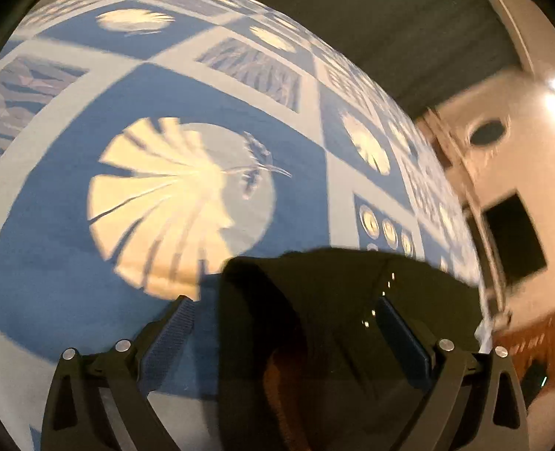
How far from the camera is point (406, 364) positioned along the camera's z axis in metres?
0.07

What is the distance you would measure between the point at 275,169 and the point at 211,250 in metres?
0.10

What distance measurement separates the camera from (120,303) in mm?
85

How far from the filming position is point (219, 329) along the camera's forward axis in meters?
0.11

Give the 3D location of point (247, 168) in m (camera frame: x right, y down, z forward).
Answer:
(-0.024, -0.045, 0.171)

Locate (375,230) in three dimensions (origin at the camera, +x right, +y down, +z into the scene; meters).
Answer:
(0.114, 0.006, 0.244)

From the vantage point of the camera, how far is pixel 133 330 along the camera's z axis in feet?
0.27

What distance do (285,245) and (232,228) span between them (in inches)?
1.62

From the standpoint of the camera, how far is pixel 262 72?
0.27 m

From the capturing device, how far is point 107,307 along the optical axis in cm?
7.9

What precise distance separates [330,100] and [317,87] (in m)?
0.04

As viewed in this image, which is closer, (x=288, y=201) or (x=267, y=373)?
(x=267, y=373)

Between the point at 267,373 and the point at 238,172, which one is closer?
the point at 267,373

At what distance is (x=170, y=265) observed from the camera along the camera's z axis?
0.11 metres

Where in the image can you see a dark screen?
(513,238)

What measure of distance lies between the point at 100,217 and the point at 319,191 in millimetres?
180

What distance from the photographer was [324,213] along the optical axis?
201 mm

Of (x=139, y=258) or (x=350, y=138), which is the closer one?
(x=139, y=258)
